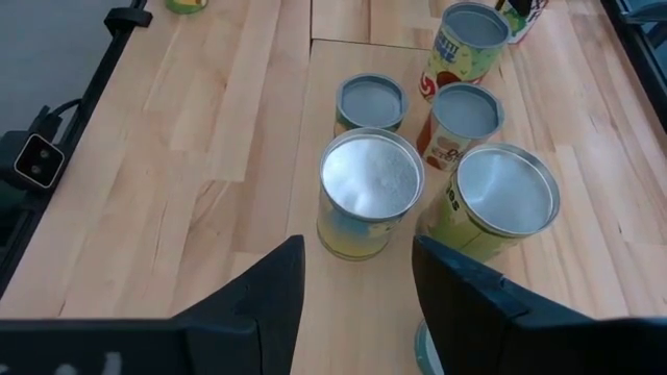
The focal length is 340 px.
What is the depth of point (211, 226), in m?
0.347
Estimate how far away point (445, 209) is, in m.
0.243
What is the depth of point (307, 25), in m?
0.495
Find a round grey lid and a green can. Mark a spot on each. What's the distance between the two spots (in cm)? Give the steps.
Round grey lid: at (371, 163), depth ≈ 22.6 cm
Green can: at (494, 206), depth ≈ 21.6 cm
Difference in the image plane ≈ 8.3 cm
Depth difference = 22.6 - 21.6 = 1.0 cm
Total distance = sqrt(difference in the image plane^2 + depth difference^2) = sqrt(8.3^2 + 1.0^2) = 8.4 cm
